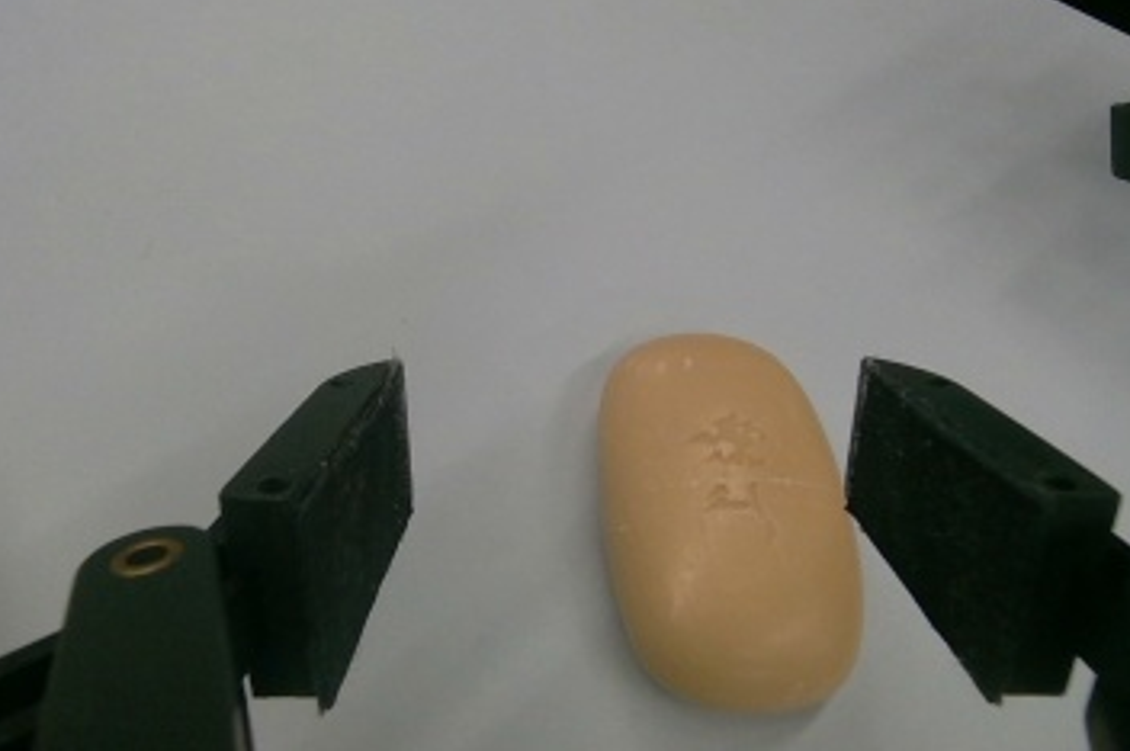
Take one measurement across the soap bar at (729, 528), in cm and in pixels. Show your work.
Actual size ~ 8.6 cm
Edges: (705, 335), (752, 711)
Apparent size = sqrt((752 - 705)**2 + (711 - 335)**2) = 379 px
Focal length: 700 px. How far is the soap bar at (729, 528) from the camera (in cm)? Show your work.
Depth = focal length * actual size / apparent size = 700 * 8.6 / 379 = 15.9 cm
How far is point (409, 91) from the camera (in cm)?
25.7
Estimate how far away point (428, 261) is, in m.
0.212
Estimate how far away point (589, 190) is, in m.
0.236
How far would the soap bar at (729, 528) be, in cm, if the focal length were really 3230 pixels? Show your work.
Depth = focal length * actual size / apparent size = 3230 * 8.6 / 379 = 73.3 cm
